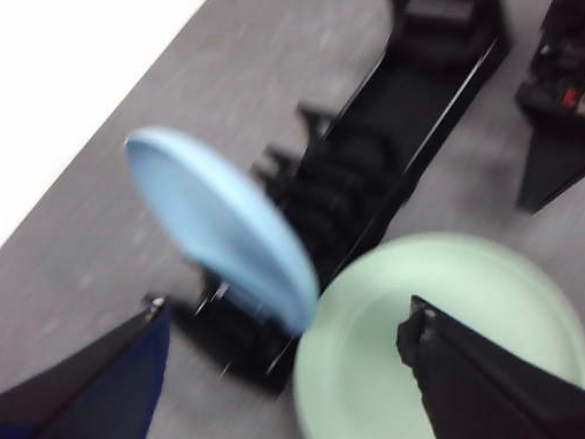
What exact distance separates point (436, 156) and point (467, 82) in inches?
2.86

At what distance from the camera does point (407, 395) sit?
397 mm

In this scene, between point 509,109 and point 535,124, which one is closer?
point 535,124

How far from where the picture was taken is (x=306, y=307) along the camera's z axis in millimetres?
382

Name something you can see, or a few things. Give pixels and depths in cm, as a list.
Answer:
- green plate [378,393]: 40.8 cm
- blue plate [217,226]: 46.6 cm
- rack [418,106]: 51.3 cm

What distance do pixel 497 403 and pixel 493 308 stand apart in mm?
326

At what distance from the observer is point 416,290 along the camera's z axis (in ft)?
1.409

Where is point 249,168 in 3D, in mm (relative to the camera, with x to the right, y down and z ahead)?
(-48, -58, 589)

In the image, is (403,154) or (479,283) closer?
(479,283)

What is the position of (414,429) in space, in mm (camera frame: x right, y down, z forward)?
(88, 152, 384)

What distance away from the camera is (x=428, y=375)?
4.64 inches

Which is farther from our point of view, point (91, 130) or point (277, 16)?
point (91, 130)

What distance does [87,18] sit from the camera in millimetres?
705

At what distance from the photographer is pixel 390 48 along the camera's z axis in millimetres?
550

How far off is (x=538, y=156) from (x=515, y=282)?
0.091m

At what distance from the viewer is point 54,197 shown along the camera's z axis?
741 millimetres

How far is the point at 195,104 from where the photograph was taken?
69.3cm

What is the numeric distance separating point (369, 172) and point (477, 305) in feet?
0.472
